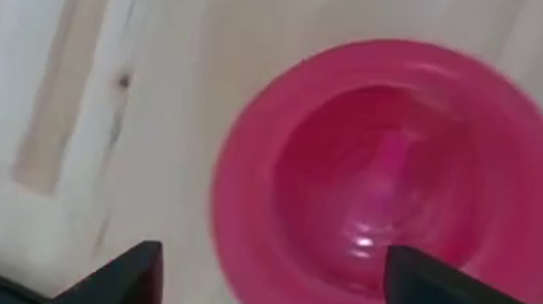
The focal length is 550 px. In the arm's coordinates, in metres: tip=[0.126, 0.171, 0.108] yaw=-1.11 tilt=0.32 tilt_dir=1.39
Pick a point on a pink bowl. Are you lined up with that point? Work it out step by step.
Pink bowl: pixel (392, 148)
Where the gripper would land: (336, 174)
Offset right in the image ≈ 0.023 m
Offset up in the image ≈ 0.011 m
Image right, in the arm's axes = (cos(yaw), sin(yaw)) = (cos(-1.11), sin(-1.11)) = (0.445, -0.896)
Image up, in the arm's axes = (-sin(yaw), cos(yaw)) = (0.896, 0.445)
Move = offset right × image right + offset up × image up = 0.023 × (0.445, -0.896) + 0.011 × (0.896, 0.445) = (0.020, -0.016) m
Target = tip + move = (0.126, 0.171) + (0.020, -0.016) = (0.146, 0.155) m
Distance to move = √(0.020² + (-0.016)²) = 0.026 m
Lined up (within 0.02 m)? 0.026 ≥ 0.02, so no
